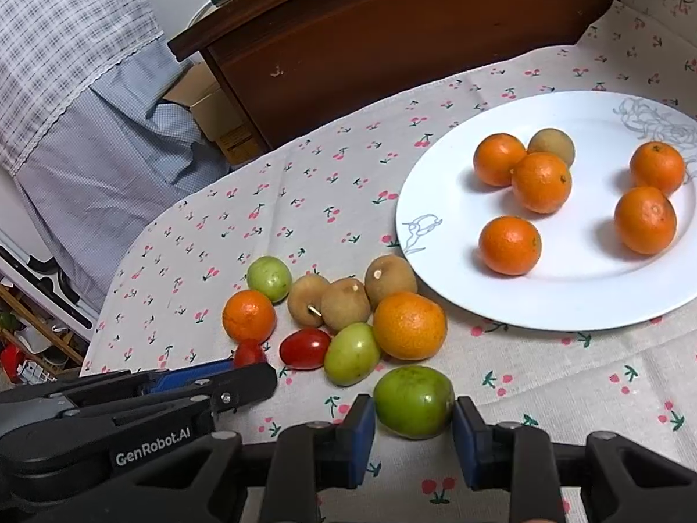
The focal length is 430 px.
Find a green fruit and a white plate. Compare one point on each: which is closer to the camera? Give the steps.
Green fruit: at (415, 399), depth: about 14.5 cm
White plate: at (586, 281), depth: about 18.9 cm
Depths: 14.5 < 18.9
Closer to the camera: green fruit
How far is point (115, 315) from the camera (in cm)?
34.7
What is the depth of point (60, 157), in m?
0.48
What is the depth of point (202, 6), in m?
0.65
